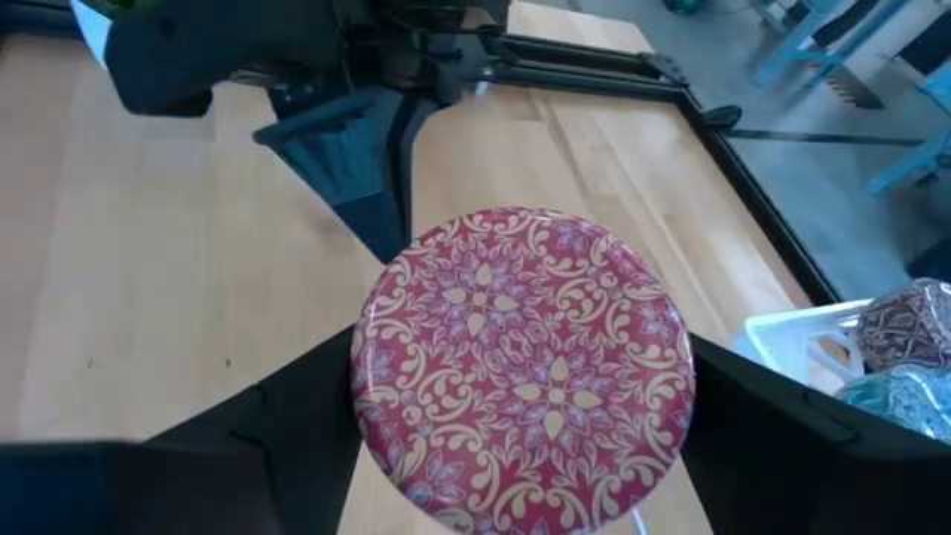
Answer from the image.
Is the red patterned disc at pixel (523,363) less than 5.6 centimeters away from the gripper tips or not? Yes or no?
yes
